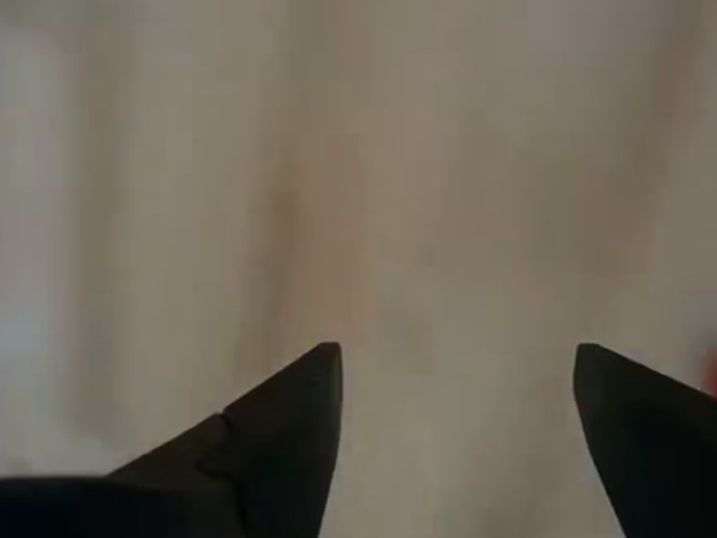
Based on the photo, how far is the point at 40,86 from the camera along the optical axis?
240 mm

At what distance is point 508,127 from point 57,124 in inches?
7.41

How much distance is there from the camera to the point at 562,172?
0.190 meters

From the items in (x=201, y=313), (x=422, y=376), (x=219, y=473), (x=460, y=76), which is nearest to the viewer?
(x=219, y=473)

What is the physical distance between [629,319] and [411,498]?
0.389 ft

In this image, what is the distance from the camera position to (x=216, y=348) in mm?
242

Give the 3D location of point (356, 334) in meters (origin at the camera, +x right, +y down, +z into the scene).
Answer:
(0.000, 0.027, 0.224)

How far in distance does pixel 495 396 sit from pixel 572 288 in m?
0.053

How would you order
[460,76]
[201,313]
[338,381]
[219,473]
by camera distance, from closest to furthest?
[219,473], [338,381], [460,76], [201,313]

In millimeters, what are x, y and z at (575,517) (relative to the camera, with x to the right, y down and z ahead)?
(90, 103, 213)

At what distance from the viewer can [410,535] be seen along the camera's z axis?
0.771ft

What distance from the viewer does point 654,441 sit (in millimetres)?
74

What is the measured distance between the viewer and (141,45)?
22.5cm

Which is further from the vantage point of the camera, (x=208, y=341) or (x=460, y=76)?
(x=208, y=341)

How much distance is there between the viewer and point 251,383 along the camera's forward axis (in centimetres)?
24.1

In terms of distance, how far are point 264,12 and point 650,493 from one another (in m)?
0.202

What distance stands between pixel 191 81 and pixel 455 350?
0.491 feet

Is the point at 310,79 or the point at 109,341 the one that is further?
the point at 109,341

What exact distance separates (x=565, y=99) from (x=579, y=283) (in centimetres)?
6.7

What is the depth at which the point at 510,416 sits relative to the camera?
0.213 meters

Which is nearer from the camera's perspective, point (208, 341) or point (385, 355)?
point (385, 355)

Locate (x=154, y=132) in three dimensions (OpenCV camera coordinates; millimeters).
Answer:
(-83, -56, 231)

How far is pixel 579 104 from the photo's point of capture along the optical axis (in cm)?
18.5
